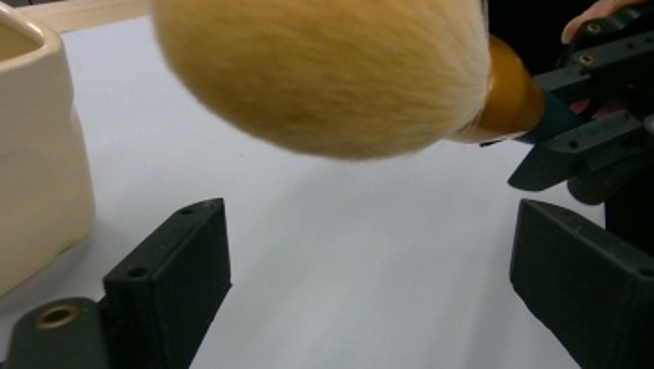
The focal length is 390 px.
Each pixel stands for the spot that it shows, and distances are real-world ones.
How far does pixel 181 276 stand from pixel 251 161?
0.22 metres

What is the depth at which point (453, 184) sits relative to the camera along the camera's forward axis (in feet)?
1.12

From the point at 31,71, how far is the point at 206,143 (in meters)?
0.16

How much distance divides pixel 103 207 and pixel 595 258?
239mm

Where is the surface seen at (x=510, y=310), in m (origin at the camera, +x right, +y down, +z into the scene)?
(0.122, 0.084, 0.252)

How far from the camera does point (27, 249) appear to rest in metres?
0.17

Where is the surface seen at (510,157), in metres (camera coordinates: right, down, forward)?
(0.196, -0.029, 0.408)

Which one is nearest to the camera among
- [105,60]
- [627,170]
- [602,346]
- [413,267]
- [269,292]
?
[602,346]

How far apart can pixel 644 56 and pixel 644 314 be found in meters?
0.14

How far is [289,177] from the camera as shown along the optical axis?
291mm

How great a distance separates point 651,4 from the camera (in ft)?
0.54

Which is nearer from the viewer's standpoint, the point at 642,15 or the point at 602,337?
the point at 602,337

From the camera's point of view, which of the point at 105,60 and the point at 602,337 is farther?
the point at 105,60

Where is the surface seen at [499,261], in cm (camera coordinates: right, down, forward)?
(12.9, 5.8, 28.4)

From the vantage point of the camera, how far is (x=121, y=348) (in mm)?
66

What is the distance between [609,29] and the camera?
161 millimetres

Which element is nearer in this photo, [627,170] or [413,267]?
[627,170]

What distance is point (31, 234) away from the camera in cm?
16.9

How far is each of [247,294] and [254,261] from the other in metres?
0.02

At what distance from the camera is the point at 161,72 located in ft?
1.14

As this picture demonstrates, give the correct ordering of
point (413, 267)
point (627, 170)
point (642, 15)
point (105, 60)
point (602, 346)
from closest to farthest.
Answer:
point (602, 346) → point (627, 170) → point (642, 15) → point (413, 267) → point (105, 60)

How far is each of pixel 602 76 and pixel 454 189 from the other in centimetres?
18.8

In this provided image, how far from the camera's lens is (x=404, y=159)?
34.8 centimetres
